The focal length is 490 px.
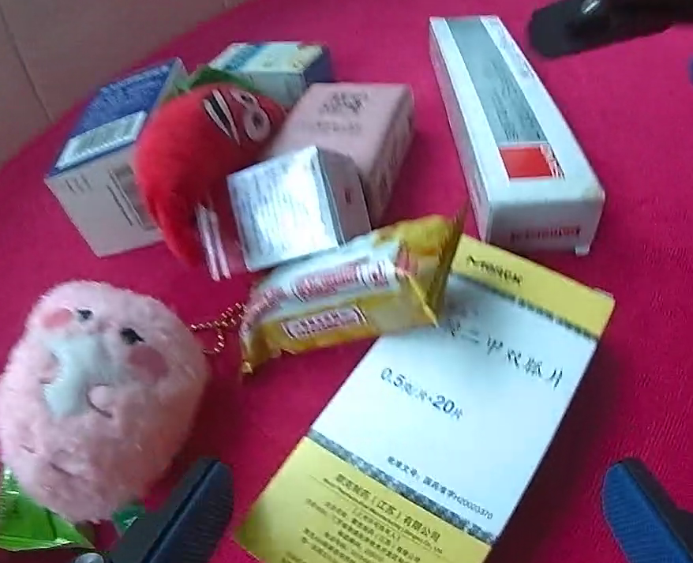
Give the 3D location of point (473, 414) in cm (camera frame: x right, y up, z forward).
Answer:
(3.0, -3.2, 11.1)

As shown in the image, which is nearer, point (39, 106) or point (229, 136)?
point (229, 136)

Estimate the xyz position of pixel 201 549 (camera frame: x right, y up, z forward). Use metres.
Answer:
(-0.033, -0.056, 0.089)

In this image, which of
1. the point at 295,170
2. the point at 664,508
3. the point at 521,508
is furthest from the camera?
the point at 295,170

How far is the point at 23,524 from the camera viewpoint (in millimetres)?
124

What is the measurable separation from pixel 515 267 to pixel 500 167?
0.048m

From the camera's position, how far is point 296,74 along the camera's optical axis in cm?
24.2

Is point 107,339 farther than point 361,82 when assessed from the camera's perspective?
No

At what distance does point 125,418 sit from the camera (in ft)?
0.377

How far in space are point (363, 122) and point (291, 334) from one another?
0.096 meters

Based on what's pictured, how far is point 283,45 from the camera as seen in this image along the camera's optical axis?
26.4cm

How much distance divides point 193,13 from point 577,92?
34.0cm

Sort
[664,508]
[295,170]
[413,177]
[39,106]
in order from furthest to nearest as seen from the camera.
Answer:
[39,106] → [413,177] → [295,170] → [664,508]

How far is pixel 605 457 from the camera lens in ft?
0.399

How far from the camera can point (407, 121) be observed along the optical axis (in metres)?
0.211

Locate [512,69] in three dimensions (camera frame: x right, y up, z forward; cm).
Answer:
(7.6, 10.3, 20.8)

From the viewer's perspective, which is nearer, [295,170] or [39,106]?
[295,170]

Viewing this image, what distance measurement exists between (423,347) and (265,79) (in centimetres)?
19.3

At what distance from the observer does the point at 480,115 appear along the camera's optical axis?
185mm

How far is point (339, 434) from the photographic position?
115 millimetres

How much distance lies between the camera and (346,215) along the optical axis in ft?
0.490
